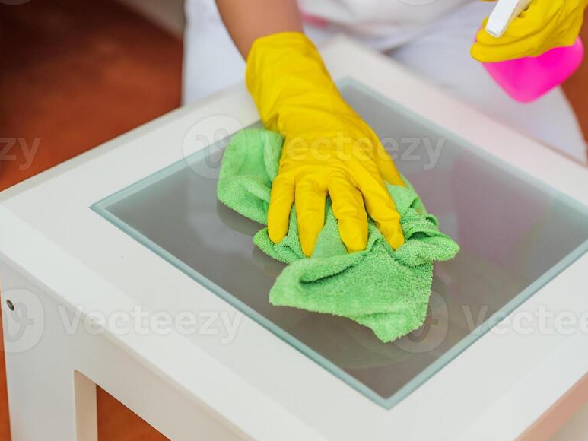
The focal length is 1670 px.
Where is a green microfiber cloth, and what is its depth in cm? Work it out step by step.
Position in the image: (331, 265)
Edges: (221, 169), (427, 306)
Span in pixels = sqrt((427 - 221)^2 + (306 - 169)^2) = 247 px
Actual span: about 20.5 cm
Distance = focal length * actual span / span in pixels = 1670 * 20.5 / 247 = 138.6 cm
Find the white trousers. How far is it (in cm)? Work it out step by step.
Position in the image: (414, 55)
Edges: (189, 24), (568, 105)
Span in pixels = sqrt((568 - 189)^2 + (105 - 24)^2) = 388 px
Actual span: about 43.1 cm
Distance = focal length * actual span / span in pixels = 1670 * 43.1 / 388 = 185.5 cm
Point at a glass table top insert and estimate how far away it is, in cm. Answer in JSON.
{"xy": [450, 191], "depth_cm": 152.2}
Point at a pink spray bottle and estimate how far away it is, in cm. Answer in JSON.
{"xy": [538, 65], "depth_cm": 166.3}
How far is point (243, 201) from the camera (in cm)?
143.6
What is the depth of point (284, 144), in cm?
150.0
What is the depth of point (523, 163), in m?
1.564
